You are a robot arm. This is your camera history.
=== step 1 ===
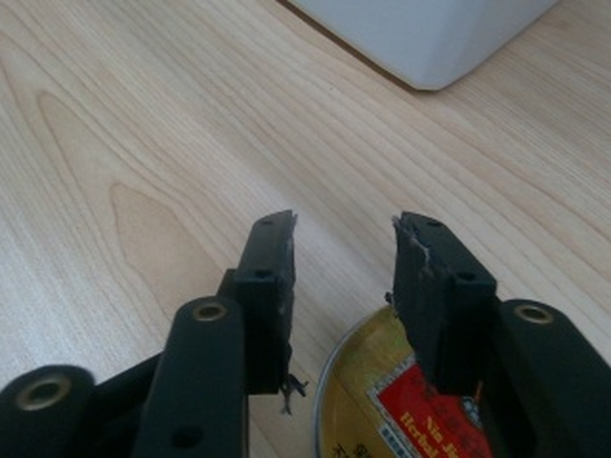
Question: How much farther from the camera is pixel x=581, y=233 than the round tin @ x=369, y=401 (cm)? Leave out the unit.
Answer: 5.4

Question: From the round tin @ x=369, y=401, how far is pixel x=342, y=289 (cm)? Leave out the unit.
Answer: 4.4

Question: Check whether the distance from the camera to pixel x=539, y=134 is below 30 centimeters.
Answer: yes

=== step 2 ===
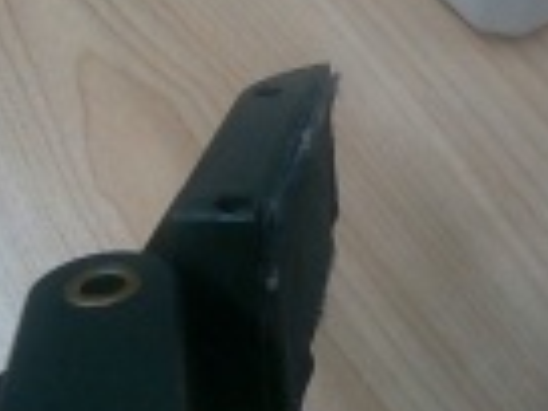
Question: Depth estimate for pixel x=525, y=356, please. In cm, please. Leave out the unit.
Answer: 17.1

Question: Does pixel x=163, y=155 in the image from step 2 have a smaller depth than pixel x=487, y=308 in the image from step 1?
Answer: no

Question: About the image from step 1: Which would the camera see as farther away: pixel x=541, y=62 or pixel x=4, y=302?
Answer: pixel x=541, y=62

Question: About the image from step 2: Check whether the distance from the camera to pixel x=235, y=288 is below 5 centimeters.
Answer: no

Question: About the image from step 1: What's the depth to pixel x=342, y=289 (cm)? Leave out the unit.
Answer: 14.0

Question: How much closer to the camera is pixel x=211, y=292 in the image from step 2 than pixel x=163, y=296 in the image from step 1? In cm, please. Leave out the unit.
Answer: 5.6

